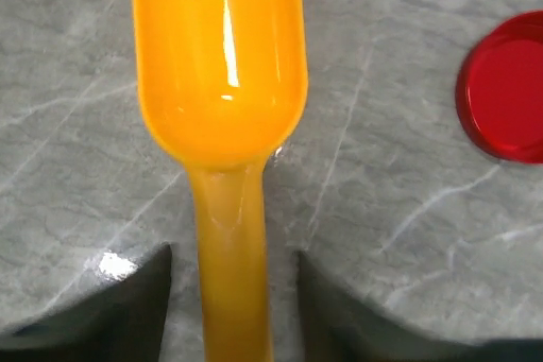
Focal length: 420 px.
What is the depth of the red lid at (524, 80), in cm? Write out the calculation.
Actual size ≈ 6.3 cm
Opposite edges: (524, 14), (524, 161)
Size in pixels = 161 − 14 = 147 px
Distance = focal length × actual size / size in pixels = 420 × 6.3 / 147 = 18.0 cm
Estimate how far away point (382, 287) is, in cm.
19.3
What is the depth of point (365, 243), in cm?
19.1
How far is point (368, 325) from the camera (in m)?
0.09
